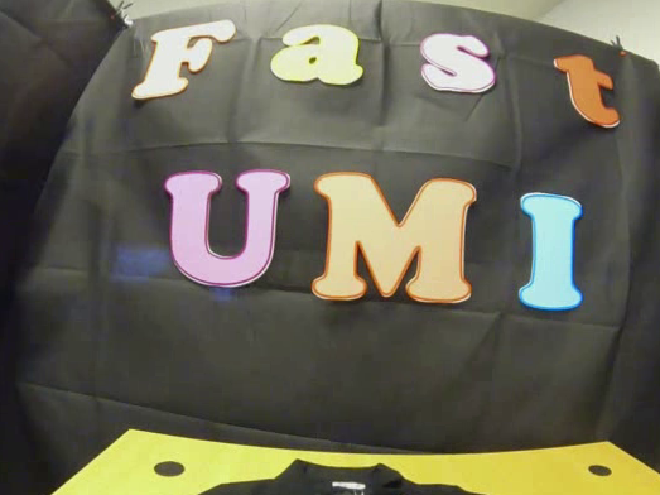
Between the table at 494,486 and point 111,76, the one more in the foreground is the table at 494,486.
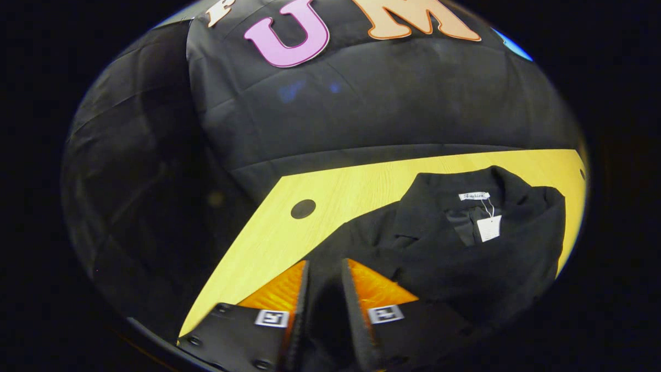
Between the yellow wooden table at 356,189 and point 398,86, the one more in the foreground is the yellow wooden table at 356,189.
